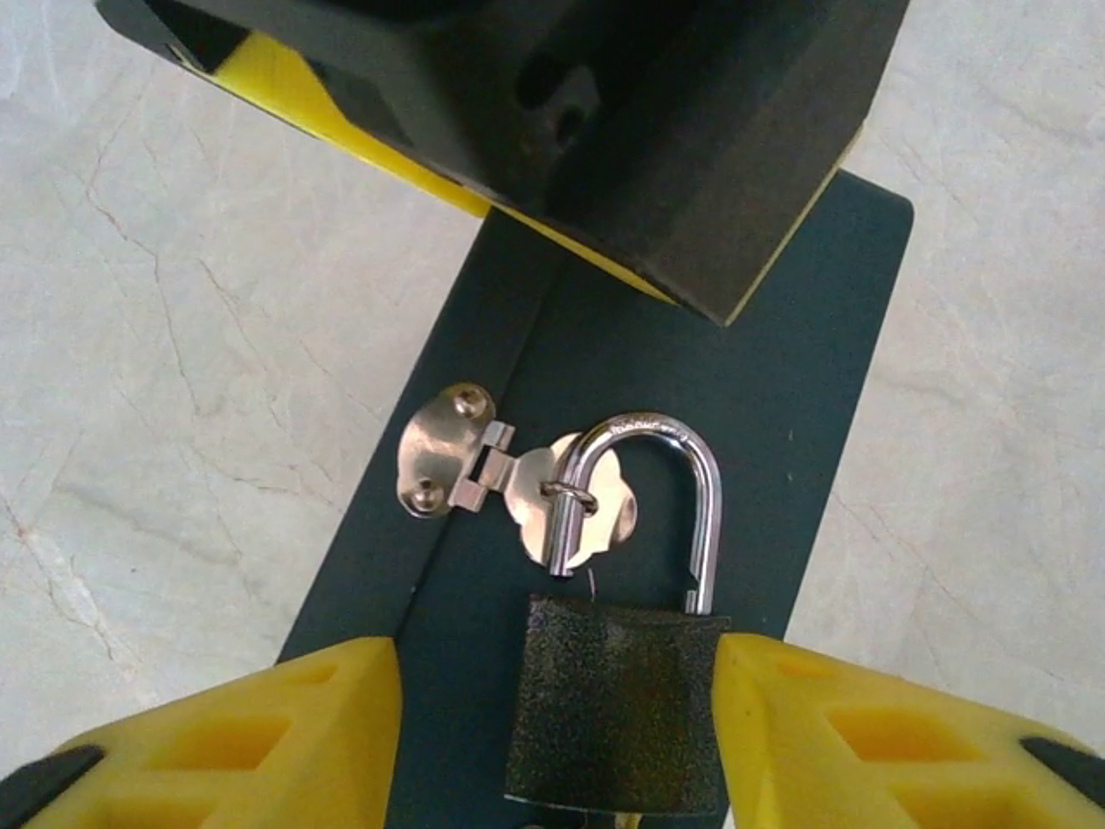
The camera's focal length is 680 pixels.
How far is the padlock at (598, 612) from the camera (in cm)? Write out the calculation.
Actual size ≈ 2.9 cm
Opposite edges: (530, 611), (710, 615)
Size in the image = √((710 − 530)² + (615 − 611)²) = 180 px
Depth = focal length × actual size / size in the image = 680 × 2.9 / 180 = 11.0 cm
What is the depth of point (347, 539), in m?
0.11
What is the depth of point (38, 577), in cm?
22.0
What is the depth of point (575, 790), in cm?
10.3
